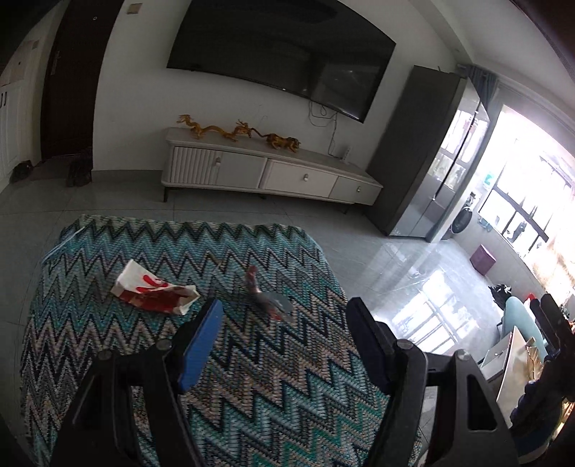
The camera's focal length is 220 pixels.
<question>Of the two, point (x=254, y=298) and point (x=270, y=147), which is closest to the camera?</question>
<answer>Point (x=254, y=298).</answer>
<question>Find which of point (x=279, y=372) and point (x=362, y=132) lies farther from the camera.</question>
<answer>Point (x=362, y=132).</answer>
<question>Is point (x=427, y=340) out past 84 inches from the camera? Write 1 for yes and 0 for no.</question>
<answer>0</answer>
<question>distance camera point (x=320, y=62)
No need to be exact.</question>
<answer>Approximately 45 inches.</answer>
